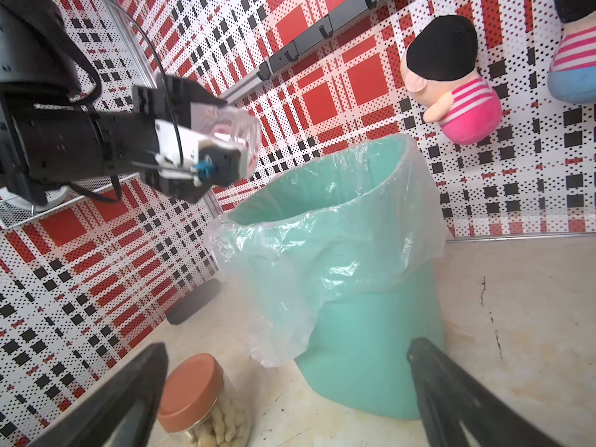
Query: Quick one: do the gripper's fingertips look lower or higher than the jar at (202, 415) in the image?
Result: higher
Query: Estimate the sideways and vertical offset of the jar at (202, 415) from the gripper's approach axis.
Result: left: 3.8 in and down: 8.9 in
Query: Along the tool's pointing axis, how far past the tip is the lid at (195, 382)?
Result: 5.0 in
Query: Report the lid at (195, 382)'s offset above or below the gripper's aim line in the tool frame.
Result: down: 8.5 in
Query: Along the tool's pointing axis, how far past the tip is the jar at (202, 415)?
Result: 3.9 in
